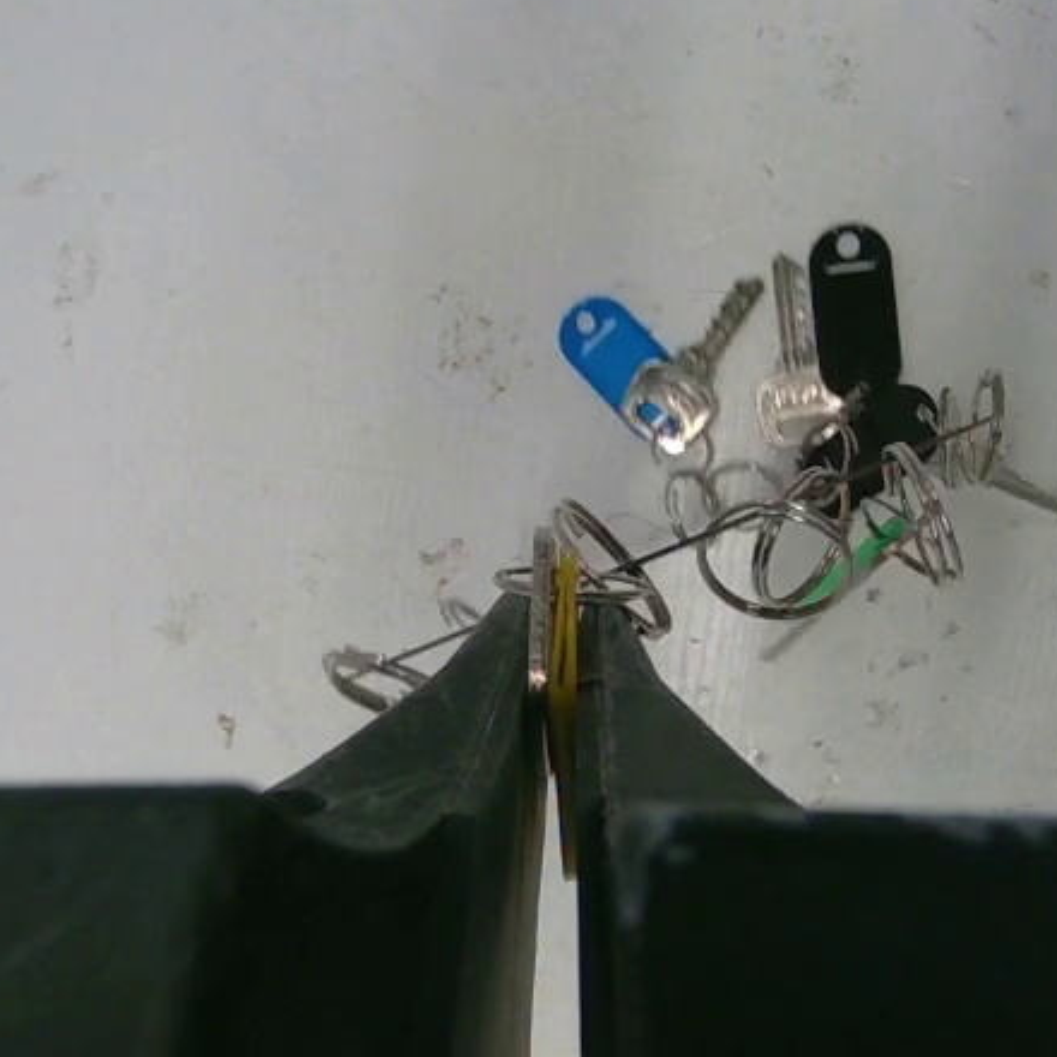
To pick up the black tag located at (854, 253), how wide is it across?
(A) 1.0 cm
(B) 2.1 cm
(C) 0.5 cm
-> B
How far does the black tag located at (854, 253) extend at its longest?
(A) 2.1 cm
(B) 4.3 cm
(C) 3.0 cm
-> B
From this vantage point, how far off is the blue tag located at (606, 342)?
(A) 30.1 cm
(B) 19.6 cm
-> A
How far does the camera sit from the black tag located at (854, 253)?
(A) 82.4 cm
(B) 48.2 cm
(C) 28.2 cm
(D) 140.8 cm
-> C
